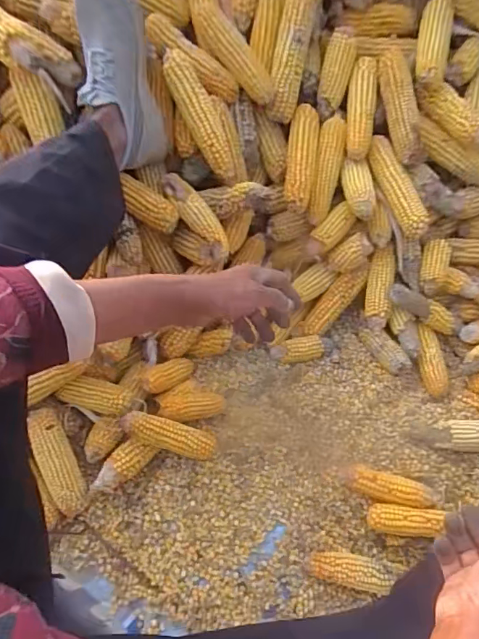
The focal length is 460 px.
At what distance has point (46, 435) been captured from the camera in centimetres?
69.0

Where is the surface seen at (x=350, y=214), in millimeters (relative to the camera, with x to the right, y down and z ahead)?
(195, -158, 803)

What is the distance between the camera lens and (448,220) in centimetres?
83.1

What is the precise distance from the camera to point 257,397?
0.792 m

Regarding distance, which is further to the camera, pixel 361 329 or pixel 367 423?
pixel 361 329

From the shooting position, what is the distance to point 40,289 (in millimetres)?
362

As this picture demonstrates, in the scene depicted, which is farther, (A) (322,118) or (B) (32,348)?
(A) (322,118)

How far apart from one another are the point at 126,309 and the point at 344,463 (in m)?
0.468

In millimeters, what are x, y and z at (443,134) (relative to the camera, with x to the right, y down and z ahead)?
(339, -282, 779)

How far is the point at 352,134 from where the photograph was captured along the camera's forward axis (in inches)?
31.88

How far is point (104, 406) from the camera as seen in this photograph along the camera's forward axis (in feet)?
2.394

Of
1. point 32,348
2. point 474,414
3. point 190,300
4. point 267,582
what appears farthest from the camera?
point 474,414

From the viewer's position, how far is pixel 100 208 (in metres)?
0.606

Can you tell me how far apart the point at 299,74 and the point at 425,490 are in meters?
0.688

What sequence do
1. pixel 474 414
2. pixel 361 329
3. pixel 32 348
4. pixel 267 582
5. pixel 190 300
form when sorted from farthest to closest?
1. pixel 361 329
2. pixel 474 414
3. pixel 267 582
4. pixel 190 300
5. pixel 32 348

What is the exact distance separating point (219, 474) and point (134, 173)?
1.577 ft

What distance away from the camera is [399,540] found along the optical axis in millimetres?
638

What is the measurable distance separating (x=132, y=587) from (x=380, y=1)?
101.6 cm

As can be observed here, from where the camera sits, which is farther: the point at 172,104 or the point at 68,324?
the point at 172,104

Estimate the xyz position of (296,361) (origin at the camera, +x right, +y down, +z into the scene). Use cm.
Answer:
(10.9, 9.2, 82.7)

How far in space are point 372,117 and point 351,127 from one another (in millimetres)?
40

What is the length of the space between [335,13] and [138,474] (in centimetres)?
82.9

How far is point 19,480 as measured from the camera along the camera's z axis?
474mm
